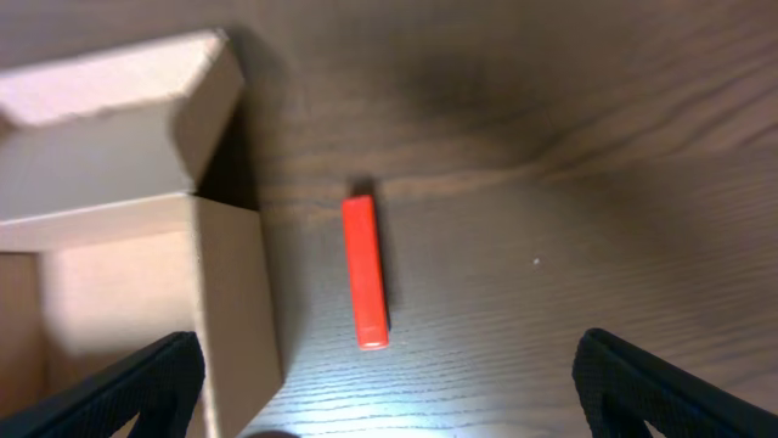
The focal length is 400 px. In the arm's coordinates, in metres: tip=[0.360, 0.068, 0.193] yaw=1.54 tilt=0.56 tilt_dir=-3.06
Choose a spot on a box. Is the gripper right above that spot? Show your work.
Box: pixel (134, 257)
Spot straight below the gripper: (405, 298)
Offset right in the picture ≈ -0.214 m
Offset up in the picture ≈ 0.028 m
Picture right, in the arm's axes = (cos(yaw), sin(yaw)) = (cos(1.54), sin(1.54)) = (0.031, 1.000)
Picture up, in the arm's axes = (-sin(yaw), cos(yaw)) = (-1.000, 0.031)
Move = offset right × picture right + offset up × picture up = -0.214 × (0.031, 1.000) + 0.028 × (-1.000, 0.031) = (-0.035, -0.213) m
Goal = tip + move = (0.360, 0.068) + (-0.035, -0.213) = (0.325, -0.145) m
Distance to move = √((-0.035)² + (-0.213)²) = 0.216 m
Lined up (within 0.02 m)? 0.216 ≥ 0.02, so no
